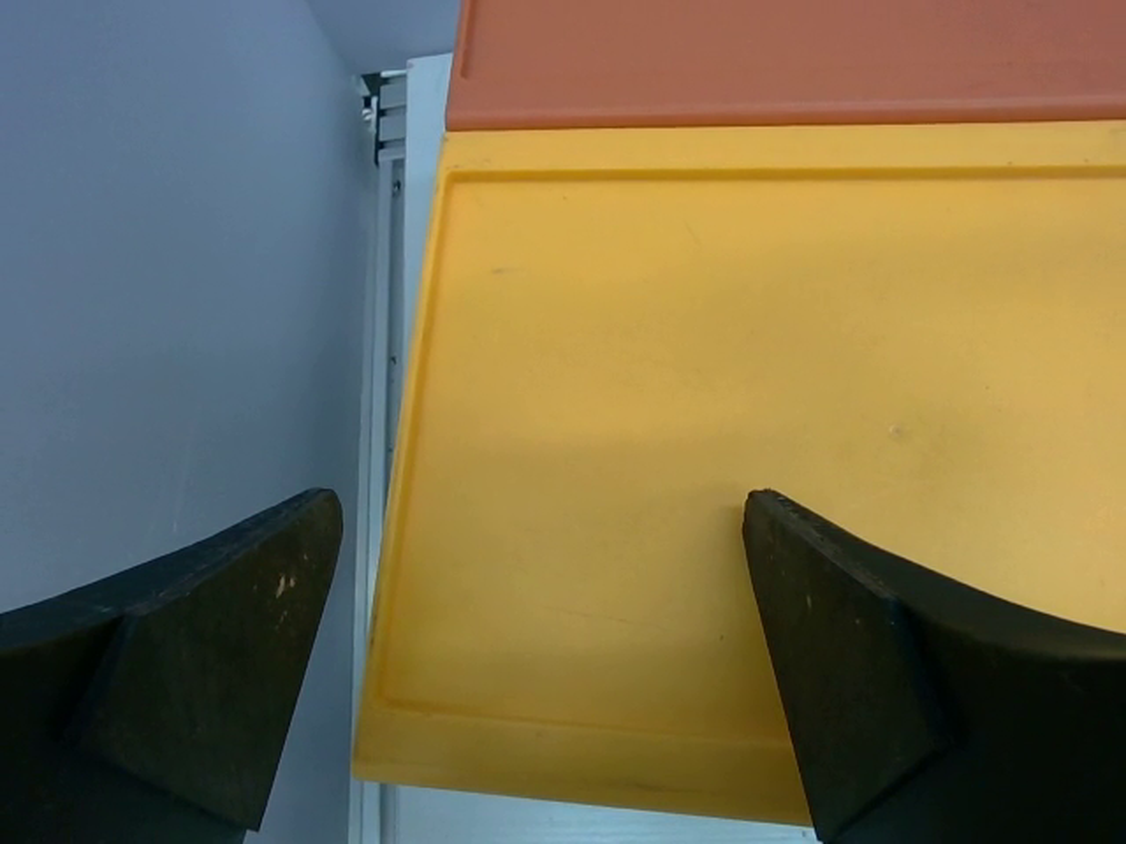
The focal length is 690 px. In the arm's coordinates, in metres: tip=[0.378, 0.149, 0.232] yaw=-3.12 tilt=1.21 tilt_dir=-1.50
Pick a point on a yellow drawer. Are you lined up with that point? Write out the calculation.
Yellow drawer: at (866, 320)
Going straight down, the gripper lands at: (547, 515)
Error right in the image ≈ 0.077 m
Error up in the image ≈ 0.045 m
Image right, in the arm's axes = (cos(yaw), sin(yaw)) = (cos(-3.12), sin(-3.12)) = (-1.000, -0.022)
Image up, in the arm's axes = (-sin(yaw), cos(yaw)) = (0.022, -1.000)
Move = error right · image right + error up · image up = 0.077 · (-1.000, -0.022) + 0.045 · (0.022, -1.000) = (-0.076, -0.047) m
Goal = tip + move = (0.378, 0.149) + (-0.076, -0.047) = (0.302, 0.102) m
Length of the move = √((-0.076)² + (-0.047)²) = 0.089 m
Lined up (within 0.02 m)? 0.089 ≥ 0.02, so no
